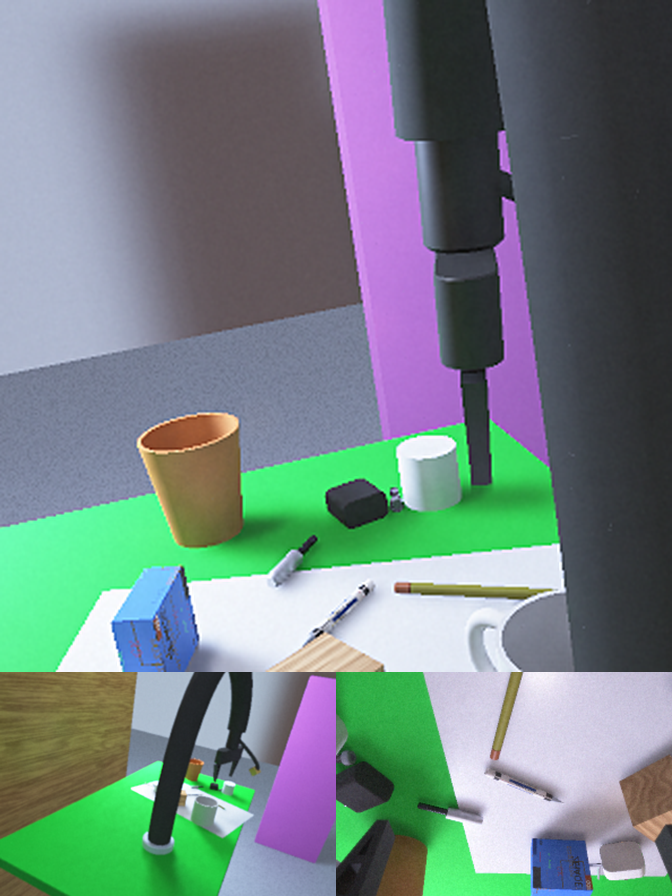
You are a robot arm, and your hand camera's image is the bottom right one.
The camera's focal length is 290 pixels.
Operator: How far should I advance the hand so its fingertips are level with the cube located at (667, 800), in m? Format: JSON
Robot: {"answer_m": 0.076}
